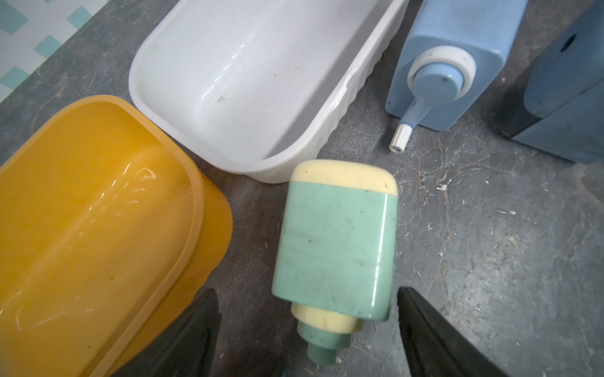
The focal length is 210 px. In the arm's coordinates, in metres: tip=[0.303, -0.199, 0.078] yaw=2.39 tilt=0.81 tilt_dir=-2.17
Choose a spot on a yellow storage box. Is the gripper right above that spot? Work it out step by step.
Yellow storage box: pixel (200, 208)
Going straight down, the gripper lands at: (304, 302)
Error right in the picture ~ -0.061 m
Error up in the picture ~ 0.044 m
Picture right, in the arm's axes = (cos(yaw), sin(yaw)) = (cos(2.39), sin(2.39)) = (-0.731, 0.683)
Picture up, in the arm's axes = (-sin(yaw), cos(yaw)) = (-0.683, -0.731)
Move = error right * picture right + error up * picture up = -0.061 * (-0.731, 0.683) + 0.044 * (-0.683, -0.731) = (0.015, -0.074) m
New position = tip + move = (0.303, -0.199) + (0.015, -0.074) = (0.318, -0.273) m
Distance to move = sqrt(0.015**2 + (-0.074)**2) = 0.076 m
Lined up (within 0.02 m)? 0.076 >= 0.02, so no
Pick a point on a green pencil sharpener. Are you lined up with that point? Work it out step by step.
Green pencil sharpener: pixel (336, 241)
Going straight down, the gripper lands at: (304, 302)
Error right in the picture ~ 0.016 m
Error up in the picture ~ 0.024 m
Picture right, in the arm's axes = (cos(yaw), sin(yaw)) = (cos(2.39), sin(2.39)) = (-0.731, 0.683)
Picture up, in the arm's axes = (-sin(yaw), cos(yaw)) = (-0.683, -0.731)
Move = error right * picture right + error up * picture up = 0.016 * (-0.731, 0.683) + 0.024 * (-0.683, -0.731) = (-0.028, -0.007) m
New position = tip + move = (0.303, -0.199) + (-0.028, -0.007) = (0.275, -0.206) m
Distance to move = sqrt((-0.028)**2 + (-0.007)**2) = 0.029 m
Lined up (within 0.02 m)? 0.029 >= 0.02, so no
